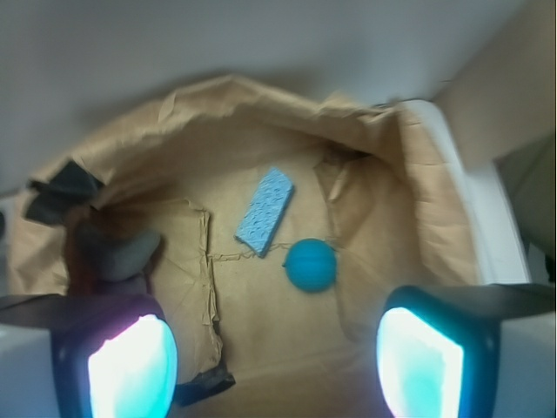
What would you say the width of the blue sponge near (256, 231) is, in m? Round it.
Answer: 0.03 meters
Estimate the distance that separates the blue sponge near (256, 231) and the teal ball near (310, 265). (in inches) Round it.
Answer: I'd say 2 inches.
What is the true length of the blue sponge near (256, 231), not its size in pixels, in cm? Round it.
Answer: Estimated 6 centimeters.
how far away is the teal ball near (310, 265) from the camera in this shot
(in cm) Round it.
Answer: Looks like 23 centimeters.
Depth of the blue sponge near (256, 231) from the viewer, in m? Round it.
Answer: It's 0.23 meters away.
